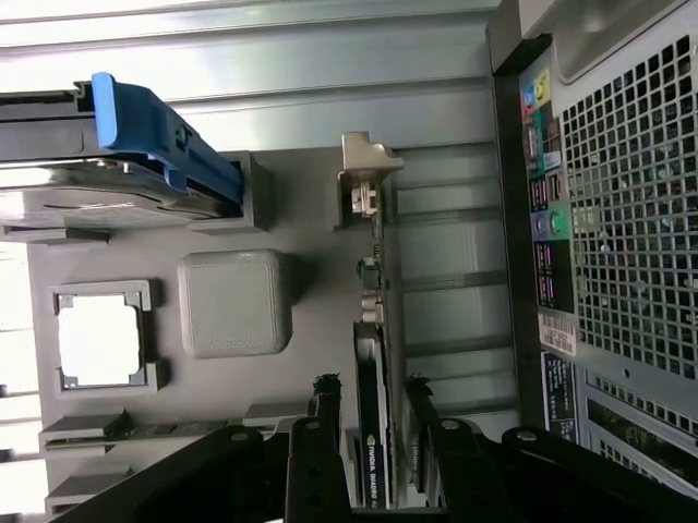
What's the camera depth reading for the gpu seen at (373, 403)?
18.3 cm
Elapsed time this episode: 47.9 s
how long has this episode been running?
47.9 s
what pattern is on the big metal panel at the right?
a grid of square holes
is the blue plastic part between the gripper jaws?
No, it's off at the upper left.
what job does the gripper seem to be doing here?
It seems to be handling a graphics card as part of computer assembly or servicing.
